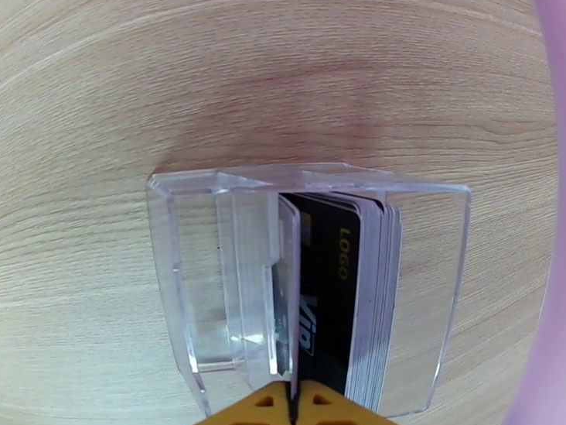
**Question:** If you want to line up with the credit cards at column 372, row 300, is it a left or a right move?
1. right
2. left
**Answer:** 1.

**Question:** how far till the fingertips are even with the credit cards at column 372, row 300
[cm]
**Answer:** 1.5 cm.

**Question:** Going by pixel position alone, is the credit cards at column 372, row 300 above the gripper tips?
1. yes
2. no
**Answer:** 1.

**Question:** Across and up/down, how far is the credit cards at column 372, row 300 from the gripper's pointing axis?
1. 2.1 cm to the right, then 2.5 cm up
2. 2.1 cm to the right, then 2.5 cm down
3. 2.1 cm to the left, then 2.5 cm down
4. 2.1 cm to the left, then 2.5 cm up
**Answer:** 1.

